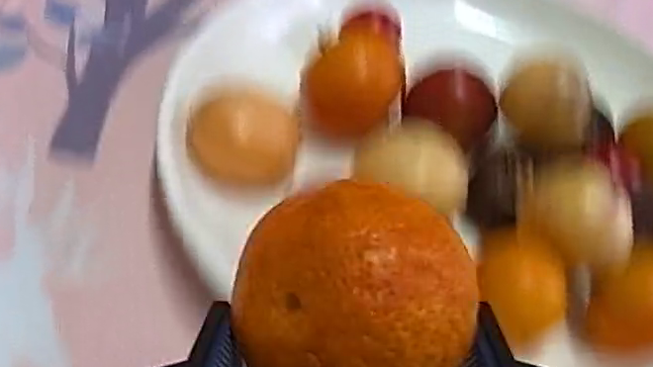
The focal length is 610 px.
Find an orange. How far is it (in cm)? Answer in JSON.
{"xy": [354, 301], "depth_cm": 9.4}
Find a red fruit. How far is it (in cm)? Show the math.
Position in the image: (453, 100)
Endpoints: (416, 81), (493, 125)
Apparent size = sqrt((493 - 416)**2 + (125 - 81)**2) = 89 px
Physical size ~ 3.6 cm
Depth = focal length * physical size / apparent size = 610 * 3.6 / 89 = 24.7 cm
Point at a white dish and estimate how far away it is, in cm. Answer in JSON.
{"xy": [458, 10], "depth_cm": 32.5}
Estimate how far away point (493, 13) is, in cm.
32.6
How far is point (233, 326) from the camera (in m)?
0.107
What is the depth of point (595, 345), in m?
0.195
